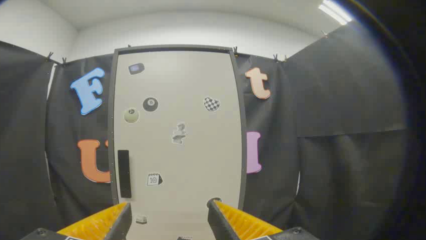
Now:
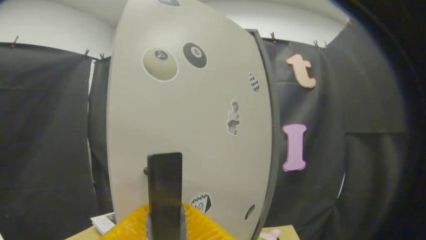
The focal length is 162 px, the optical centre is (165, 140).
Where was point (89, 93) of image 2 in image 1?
[47, 99]
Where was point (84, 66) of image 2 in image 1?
[45, 69]
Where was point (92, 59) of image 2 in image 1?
[54, 63]
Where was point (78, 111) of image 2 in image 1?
[36, 117]
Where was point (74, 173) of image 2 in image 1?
[34, 183]
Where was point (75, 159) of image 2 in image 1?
[34, 169]
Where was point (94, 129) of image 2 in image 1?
[51, 137]
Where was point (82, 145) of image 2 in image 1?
[40, 154]
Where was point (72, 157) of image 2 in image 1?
[31, 166]
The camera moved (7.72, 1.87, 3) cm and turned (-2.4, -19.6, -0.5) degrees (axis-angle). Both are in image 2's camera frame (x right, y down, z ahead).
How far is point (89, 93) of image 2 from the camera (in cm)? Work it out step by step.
Same point in image 1: (47, 99)
Lens distortion: too large to triangulate
Depth: about 109.5 cm
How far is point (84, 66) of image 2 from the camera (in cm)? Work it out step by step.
Same point in image 1: (45, 69)
Lens distortion: too large to triangulate
Depth: about 102.4 cm
